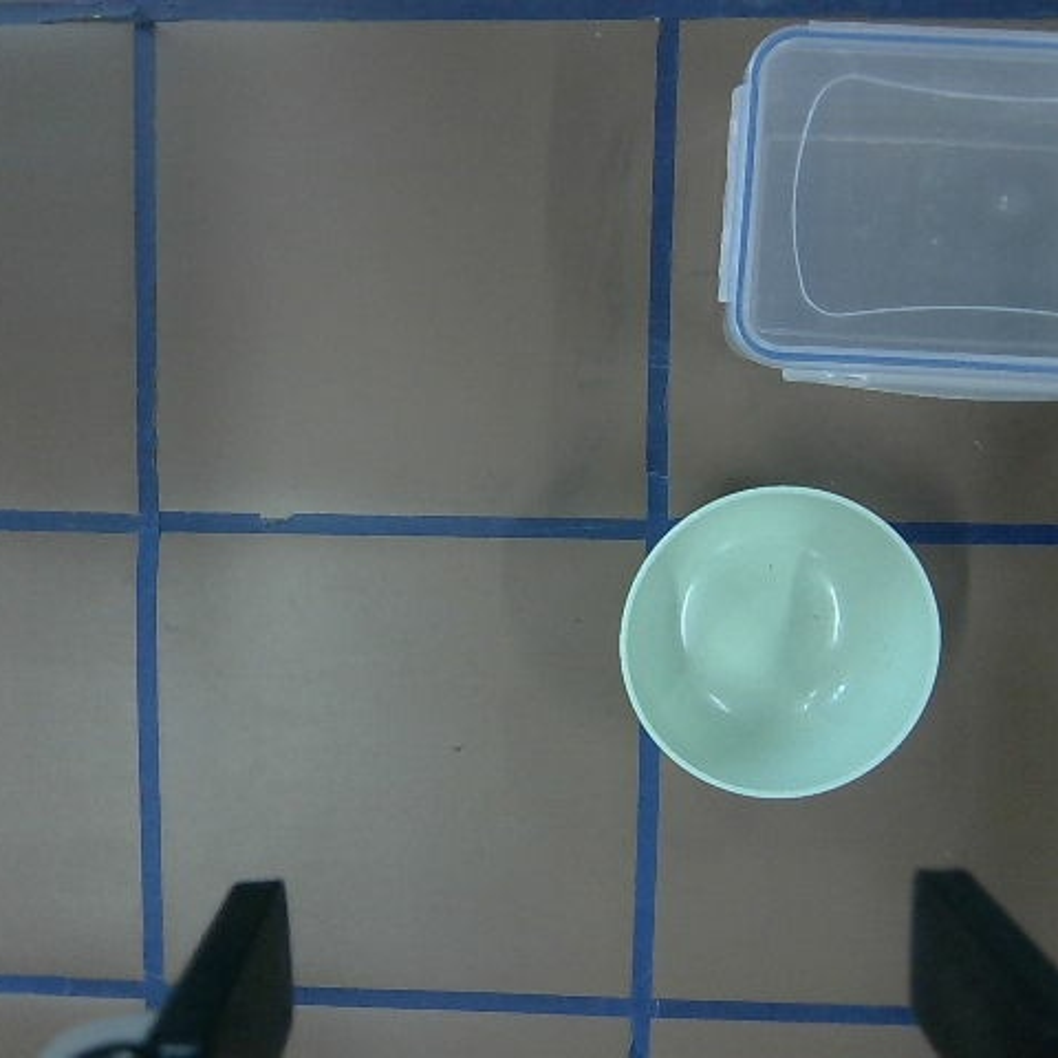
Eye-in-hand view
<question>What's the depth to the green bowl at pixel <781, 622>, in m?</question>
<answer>about 0.478 m</answer>
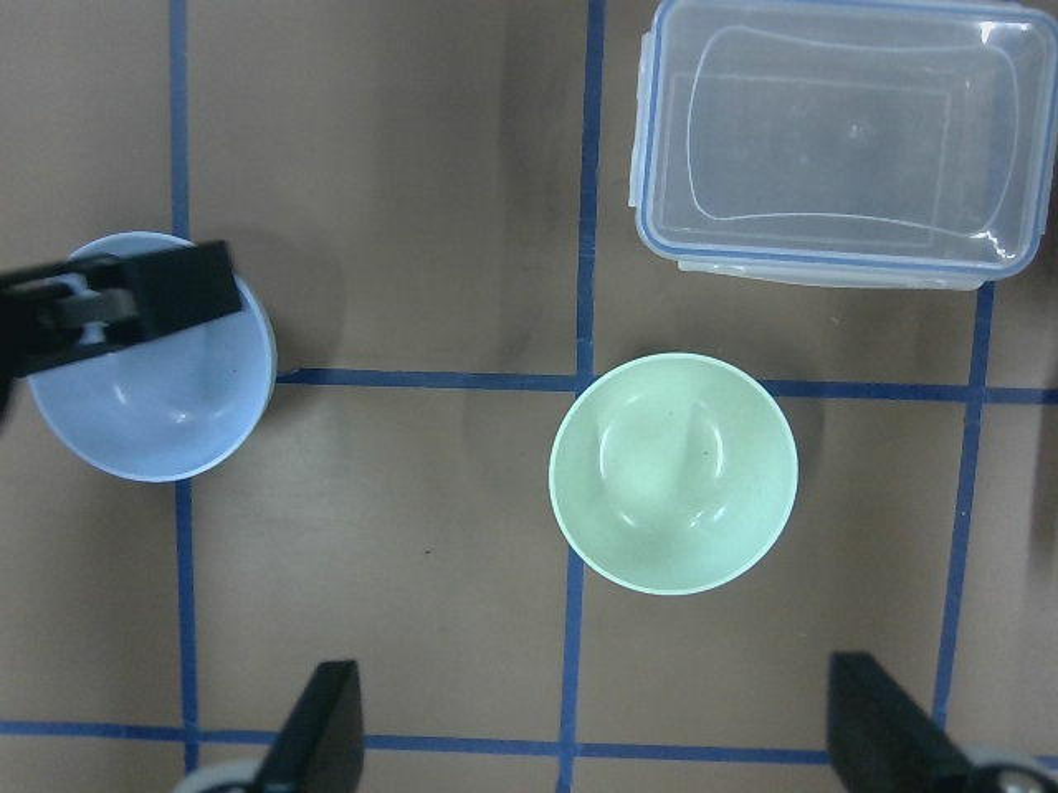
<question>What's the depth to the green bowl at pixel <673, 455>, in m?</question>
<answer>about 0.461 m</answer>
